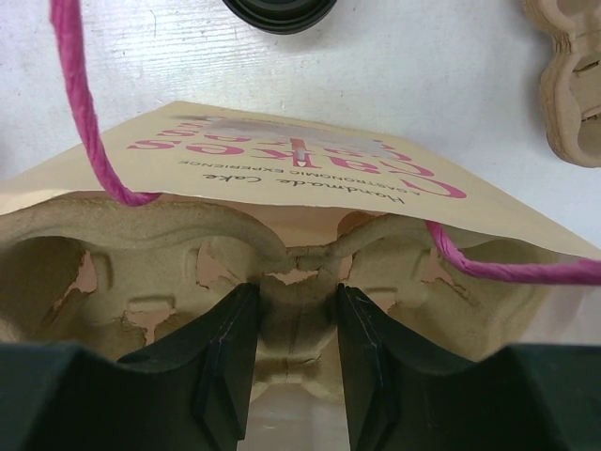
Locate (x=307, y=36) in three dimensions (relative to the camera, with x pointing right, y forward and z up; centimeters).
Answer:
(0.8, 31.4, 16.1)

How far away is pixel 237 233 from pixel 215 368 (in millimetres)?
49

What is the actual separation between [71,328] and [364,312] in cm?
11.0

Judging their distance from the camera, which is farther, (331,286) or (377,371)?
(331,286)

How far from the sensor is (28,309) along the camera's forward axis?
0.120m

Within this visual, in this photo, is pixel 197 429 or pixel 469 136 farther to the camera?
pixel 469 136

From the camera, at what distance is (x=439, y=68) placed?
325mm

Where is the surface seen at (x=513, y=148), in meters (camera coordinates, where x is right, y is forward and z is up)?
(0.207, 0.353, 0.073)

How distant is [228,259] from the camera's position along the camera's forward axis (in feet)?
0.451

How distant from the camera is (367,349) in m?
0.077

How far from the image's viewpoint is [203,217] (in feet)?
0.349

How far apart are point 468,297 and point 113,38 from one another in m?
0.339

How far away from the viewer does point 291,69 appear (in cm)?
32.5

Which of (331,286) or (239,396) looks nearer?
(239,396)

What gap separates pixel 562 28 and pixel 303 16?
191mm

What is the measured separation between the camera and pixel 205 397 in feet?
0.204

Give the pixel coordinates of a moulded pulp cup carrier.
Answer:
(142, 244)

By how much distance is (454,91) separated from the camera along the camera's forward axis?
333 mm
